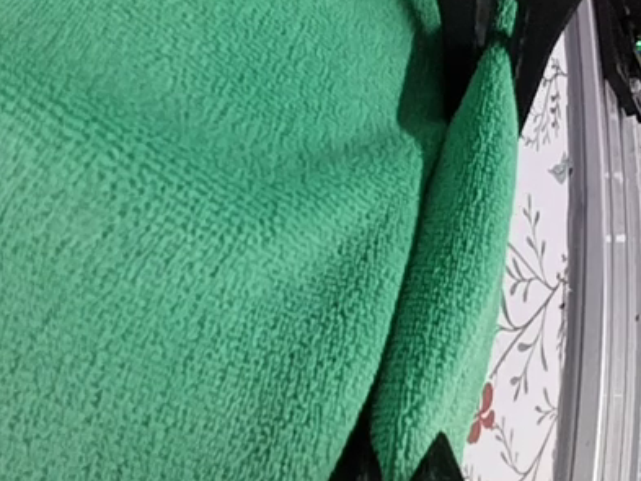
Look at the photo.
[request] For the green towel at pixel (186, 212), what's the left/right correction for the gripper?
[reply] For the green towel at pixel (186, 212): 1.1 inches to the left.
